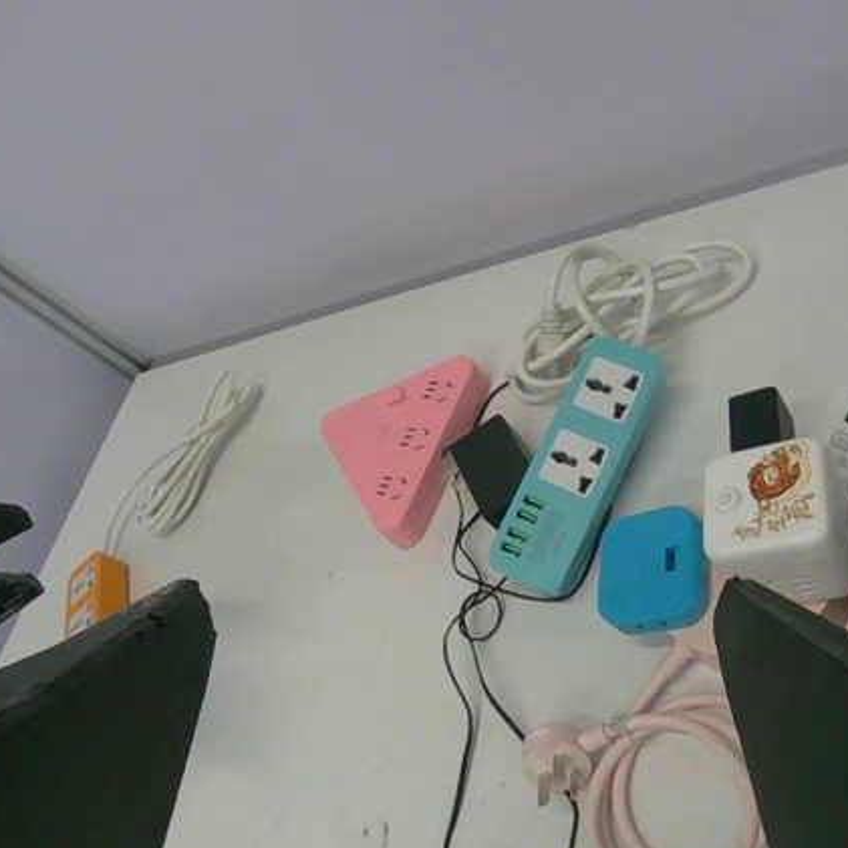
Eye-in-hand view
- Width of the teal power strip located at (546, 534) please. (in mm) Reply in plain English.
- The real width of the teal power strip located at (546, 534) is roughly 52 millimetres.
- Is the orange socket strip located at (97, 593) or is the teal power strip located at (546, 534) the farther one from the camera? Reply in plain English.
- Given the orange socket strip located at (97, 593) and the teal power strip located at (546, 534), the farther one from the lens is the orange socket strip.
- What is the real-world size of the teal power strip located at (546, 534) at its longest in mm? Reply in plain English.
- Measured along its longest side, the teal power strip located at (546, 534) is about 157 millimetres.
